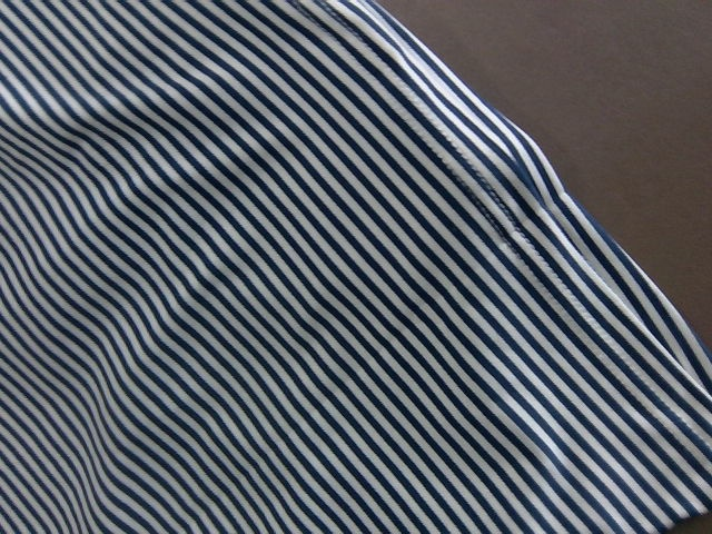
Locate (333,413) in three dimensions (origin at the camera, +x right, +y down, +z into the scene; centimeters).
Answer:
(-1.0, 6.1, 21.3)

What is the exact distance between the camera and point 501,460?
0.665ft

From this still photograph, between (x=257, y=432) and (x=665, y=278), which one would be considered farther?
(x=257, y=432)

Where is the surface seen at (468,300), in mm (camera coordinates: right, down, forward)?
(44, 14, 203)

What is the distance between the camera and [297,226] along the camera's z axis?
0.702ft

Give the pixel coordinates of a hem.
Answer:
[512,221]

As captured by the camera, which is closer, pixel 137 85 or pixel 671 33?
pixel 671 33

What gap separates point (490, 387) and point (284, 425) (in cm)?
8.7

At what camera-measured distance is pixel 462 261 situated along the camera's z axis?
0.203 meters

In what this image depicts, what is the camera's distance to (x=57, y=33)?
22.8 centimetres

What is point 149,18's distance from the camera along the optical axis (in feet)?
0.722

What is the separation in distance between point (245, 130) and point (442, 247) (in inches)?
3.77

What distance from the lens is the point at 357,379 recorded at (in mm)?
212

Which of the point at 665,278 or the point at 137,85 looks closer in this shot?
the point at 665,278

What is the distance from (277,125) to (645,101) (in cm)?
14.4

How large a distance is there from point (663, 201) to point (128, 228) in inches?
8.51

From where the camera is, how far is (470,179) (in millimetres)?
199

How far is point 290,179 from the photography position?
0.215 metres
